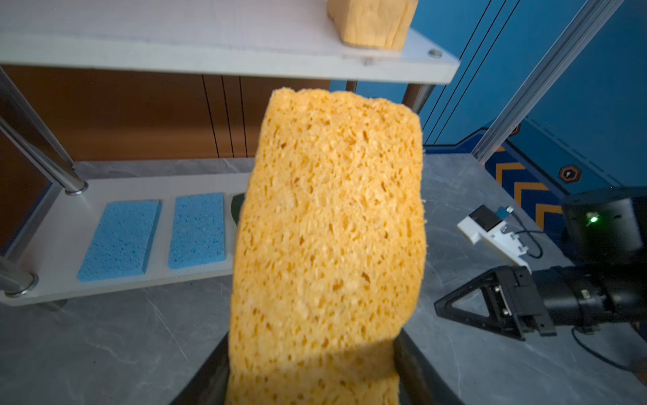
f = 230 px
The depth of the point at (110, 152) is 53.7 cm.
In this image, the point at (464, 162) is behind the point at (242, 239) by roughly 66.3 cm.
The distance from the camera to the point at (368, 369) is 7.1 cm.
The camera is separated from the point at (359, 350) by 7.1 cm.
